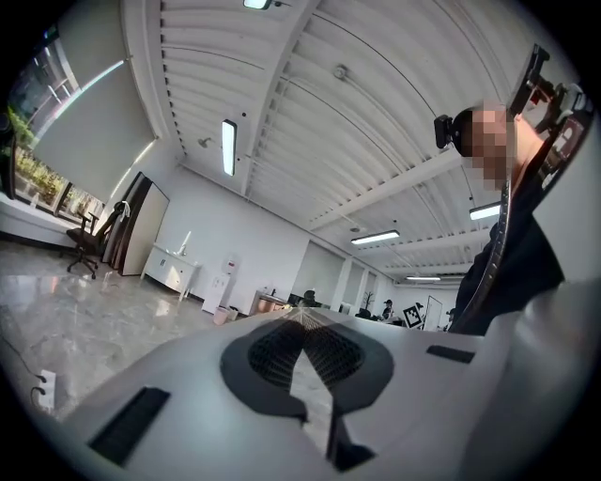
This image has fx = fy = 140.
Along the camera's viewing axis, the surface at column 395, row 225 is 108 inches out.
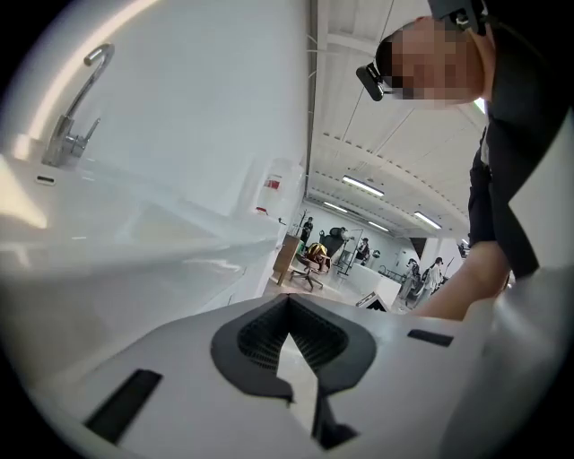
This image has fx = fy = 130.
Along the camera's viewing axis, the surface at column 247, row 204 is 51 inches out.
